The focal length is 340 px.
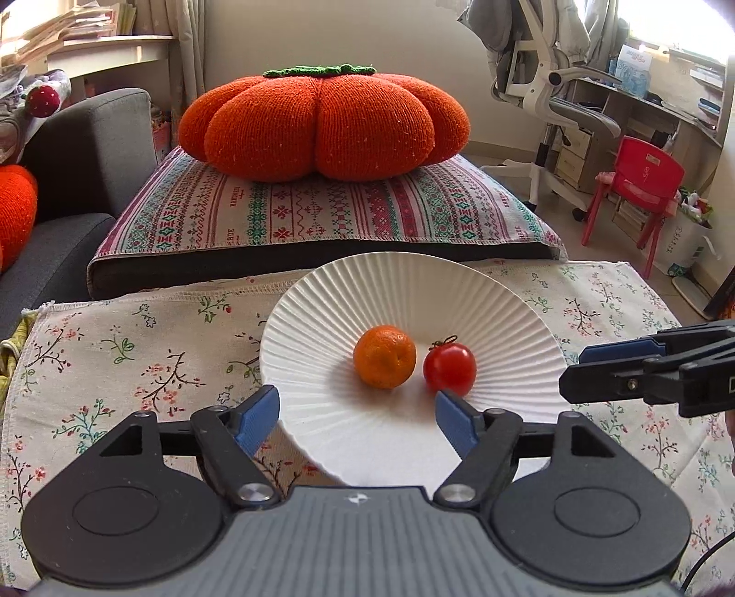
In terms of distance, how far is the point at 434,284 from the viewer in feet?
0.94

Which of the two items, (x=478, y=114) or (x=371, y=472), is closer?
(x=371, y=472)

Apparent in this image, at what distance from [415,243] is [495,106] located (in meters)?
2.05

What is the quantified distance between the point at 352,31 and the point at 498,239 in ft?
5.84

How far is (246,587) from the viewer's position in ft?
0.12

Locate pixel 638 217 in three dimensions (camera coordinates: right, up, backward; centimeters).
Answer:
(139.6, 47.6, -121.9)

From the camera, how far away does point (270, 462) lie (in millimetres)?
192

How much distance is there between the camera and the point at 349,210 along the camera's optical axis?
0.33m

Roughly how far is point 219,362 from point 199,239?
5.07 inches

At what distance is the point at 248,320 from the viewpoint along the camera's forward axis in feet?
0.89

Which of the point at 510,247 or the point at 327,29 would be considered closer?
the point at 510,247

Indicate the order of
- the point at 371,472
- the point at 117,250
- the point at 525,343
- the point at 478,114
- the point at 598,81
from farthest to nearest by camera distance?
1. the point at 478,114
2. the point at 598,81
3. the point at 117,250
4. the point at 525,343
5. the point at 371,472

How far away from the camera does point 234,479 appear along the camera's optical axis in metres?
0.06

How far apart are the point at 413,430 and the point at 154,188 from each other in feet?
1.32

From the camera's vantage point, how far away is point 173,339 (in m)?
0.25

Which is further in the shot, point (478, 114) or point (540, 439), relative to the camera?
point (478, 114)

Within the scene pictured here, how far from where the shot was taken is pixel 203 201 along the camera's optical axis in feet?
1.05

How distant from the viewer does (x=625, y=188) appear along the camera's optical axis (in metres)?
0.95

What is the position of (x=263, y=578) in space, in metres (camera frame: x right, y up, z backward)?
(-0.014, -0.041, -0.039)

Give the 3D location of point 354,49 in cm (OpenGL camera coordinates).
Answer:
(-1.4, 144.2, -146.2)

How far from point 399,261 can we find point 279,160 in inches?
5.87

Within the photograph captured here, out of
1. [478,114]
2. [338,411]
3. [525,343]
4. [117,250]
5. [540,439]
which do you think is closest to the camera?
[540,439]

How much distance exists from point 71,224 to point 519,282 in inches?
22.95
